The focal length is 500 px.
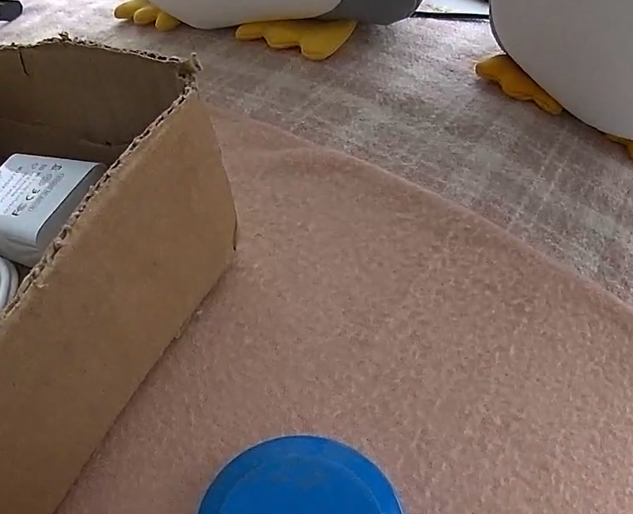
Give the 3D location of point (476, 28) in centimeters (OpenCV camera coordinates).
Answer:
(8.6, -13.4, 25.4)

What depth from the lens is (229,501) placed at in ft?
0.337

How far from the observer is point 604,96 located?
6.97 inches

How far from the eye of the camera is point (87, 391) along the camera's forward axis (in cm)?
10.4

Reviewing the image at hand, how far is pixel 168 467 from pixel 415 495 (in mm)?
65

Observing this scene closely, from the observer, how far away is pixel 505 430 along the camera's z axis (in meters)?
0.123

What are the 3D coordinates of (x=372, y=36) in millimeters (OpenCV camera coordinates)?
(28, -117, 245)

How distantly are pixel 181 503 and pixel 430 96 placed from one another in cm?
18.5

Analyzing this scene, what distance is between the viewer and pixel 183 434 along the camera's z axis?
0.126 meters

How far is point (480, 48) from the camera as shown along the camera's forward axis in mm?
240

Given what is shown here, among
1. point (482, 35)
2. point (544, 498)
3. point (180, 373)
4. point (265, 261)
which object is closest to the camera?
point (544, 498)

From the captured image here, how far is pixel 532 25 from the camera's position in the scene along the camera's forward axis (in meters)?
0.180

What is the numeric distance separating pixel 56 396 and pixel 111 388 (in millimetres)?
22

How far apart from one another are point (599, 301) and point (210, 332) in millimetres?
123

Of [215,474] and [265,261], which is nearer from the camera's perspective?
[215,474]

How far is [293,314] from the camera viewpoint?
0.479 ft

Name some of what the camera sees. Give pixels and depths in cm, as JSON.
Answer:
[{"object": "pink blanket", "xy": [599, 454], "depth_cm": 11.7}]

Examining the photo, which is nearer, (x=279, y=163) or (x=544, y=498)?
(x=544, y=498)
